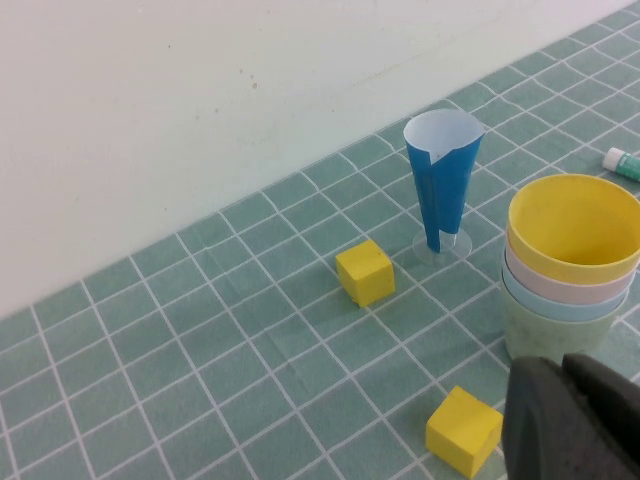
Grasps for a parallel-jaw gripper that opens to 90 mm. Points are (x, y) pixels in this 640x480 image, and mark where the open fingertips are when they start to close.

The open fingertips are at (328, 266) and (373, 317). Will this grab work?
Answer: Yes

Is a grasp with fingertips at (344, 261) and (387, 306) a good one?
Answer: Yes

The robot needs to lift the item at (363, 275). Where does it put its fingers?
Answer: [[331, 276], [374, 307]]

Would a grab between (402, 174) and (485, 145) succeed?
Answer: Yes

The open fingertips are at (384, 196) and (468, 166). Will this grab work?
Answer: No

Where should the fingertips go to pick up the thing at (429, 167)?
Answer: [[391, 159], [496, 155]]

